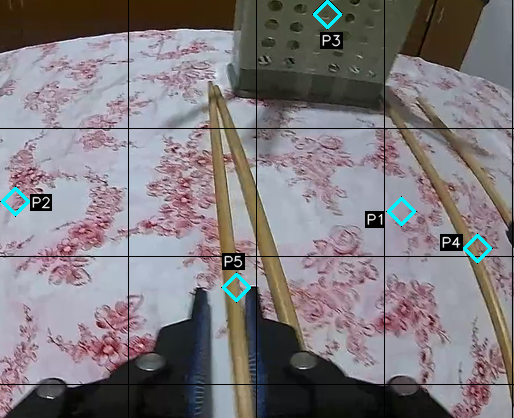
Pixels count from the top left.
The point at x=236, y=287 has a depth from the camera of 5.2 in.
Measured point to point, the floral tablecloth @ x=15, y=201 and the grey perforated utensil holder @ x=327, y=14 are 8.8 in apart.
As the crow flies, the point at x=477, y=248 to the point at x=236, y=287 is 6.0 in.
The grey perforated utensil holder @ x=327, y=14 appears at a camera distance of 7.5 in.
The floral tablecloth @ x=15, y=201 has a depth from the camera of 5.5 in.
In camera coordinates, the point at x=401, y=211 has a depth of 7.1 in.
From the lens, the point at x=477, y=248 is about 6.7 in away.
